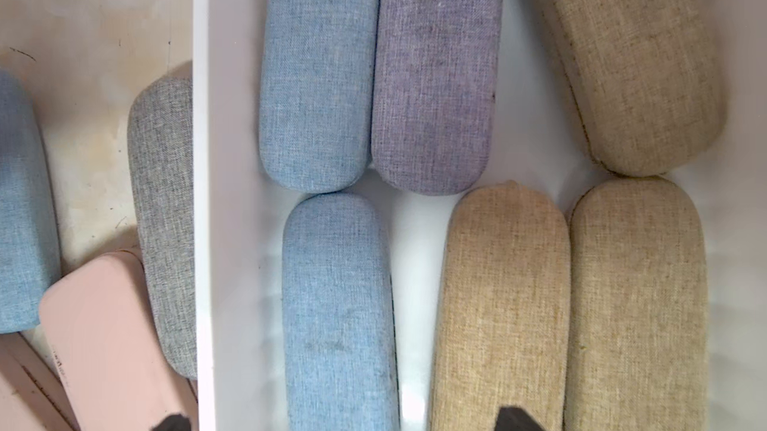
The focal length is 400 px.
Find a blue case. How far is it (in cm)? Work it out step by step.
Pixel: (334, 247)
Edges: (285, 361), (394, 354)
Size in the image = √((394 - 285)² + (361 - 354)²) = 109 px
Actual size ≈ 5.8 cm
Distance = focal length × actual size / size in the image = 400 × 5.8 / 109 = 21.3 cm
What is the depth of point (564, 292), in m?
0.191
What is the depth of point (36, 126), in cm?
27.1
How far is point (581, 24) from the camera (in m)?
0.191
